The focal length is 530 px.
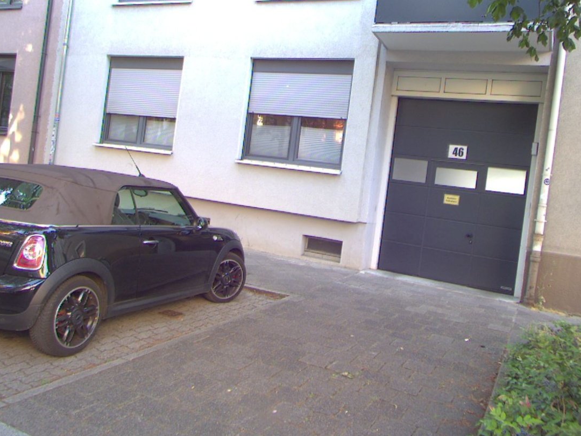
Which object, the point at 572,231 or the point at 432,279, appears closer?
the point at 572,231

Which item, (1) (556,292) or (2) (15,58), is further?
(2) (15,58)

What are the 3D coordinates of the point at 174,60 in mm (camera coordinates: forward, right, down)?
(10934, -2389, -3124)

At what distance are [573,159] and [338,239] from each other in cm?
392

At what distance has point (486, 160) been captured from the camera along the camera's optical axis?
8780 millimetres

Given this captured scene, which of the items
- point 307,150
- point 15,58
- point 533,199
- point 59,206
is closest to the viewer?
point 59,206

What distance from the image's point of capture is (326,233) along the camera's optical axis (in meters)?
9.45

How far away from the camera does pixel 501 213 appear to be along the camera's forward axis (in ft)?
28.5

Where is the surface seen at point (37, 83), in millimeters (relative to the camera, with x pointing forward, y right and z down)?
(12697, -5970, -3060)

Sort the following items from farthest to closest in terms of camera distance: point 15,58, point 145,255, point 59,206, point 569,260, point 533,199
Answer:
point 15,58 > point 533,199 > point 569,260 > point 145,255 > point 59,206

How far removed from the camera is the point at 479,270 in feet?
28.9

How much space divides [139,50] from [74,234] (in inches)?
316

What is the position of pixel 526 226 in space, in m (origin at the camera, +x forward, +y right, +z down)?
(8.39, 3.79, 0.13)

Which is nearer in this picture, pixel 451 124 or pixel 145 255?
pixel 145 255

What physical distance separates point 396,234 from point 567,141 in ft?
10.3

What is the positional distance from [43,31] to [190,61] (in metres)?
4.46

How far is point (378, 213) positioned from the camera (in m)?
9.50

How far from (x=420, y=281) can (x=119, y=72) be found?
773 centimetres

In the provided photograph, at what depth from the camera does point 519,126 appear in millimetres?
8547

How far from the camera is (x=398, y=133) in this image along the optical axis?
372 inches

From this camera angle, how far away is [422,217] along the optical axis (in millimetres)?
9241

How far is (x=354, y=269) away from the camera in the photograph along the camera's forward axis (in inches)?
361

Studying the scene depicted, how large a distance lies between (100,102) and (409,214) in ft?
23.5
